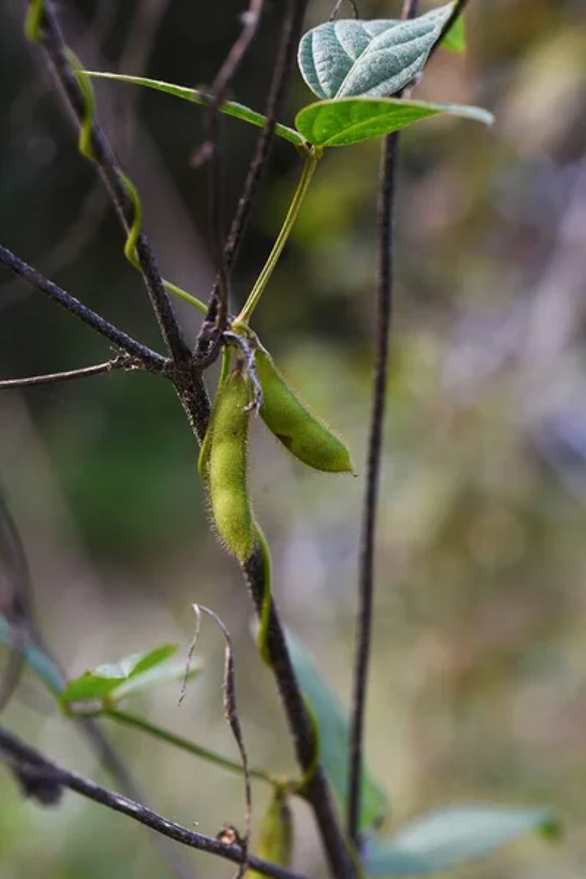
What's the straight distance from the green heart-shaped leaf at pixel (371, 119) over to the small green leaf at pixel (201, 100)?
Roughly 2.5 centimeters.
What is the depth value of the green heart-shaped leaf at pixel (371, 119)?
Roughly 19.8 centimeters.
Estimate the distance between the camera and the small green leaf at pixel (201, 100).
Roughly 18.9 centimeters.
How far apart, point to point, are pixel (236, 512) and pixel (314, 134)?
Roughly 5.6 centimeters.
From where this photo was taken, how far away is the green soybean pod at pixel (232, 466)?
Roughly 20.5 centimeters.
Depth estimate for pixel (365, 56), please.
Roughly 21.0 centimeters.
